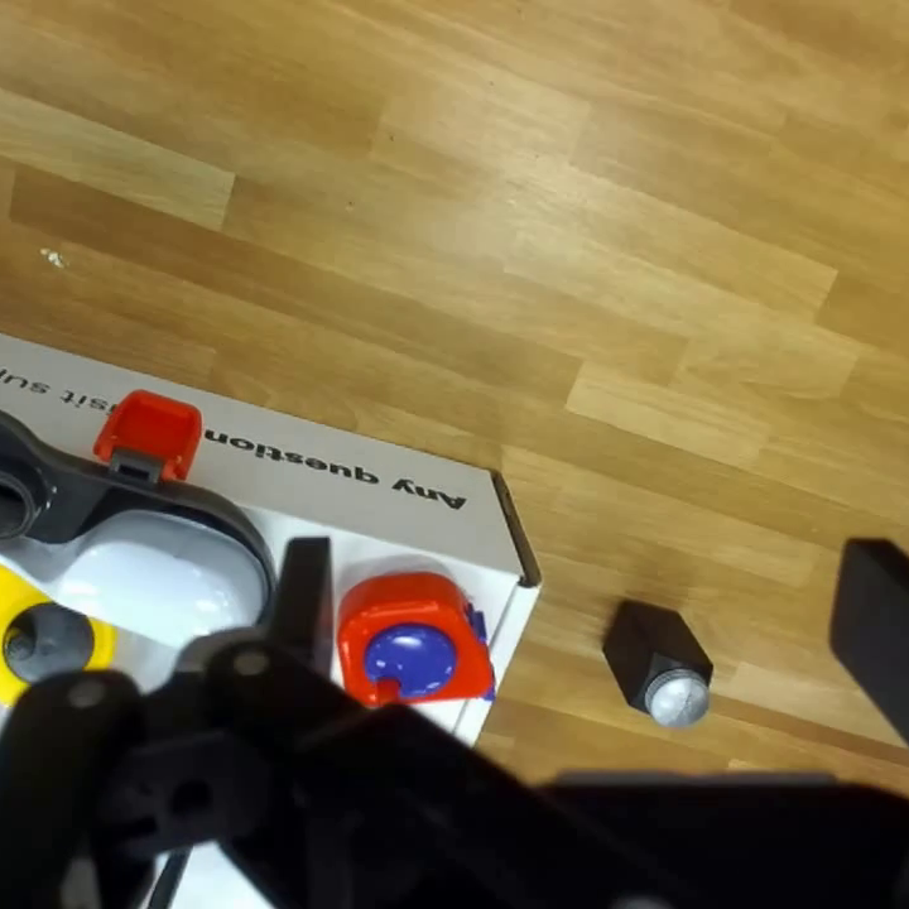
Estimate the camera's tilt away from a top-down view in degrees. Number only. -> 23
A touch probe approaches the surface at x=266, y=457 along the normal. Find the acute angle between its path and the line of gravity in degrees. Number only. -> 89
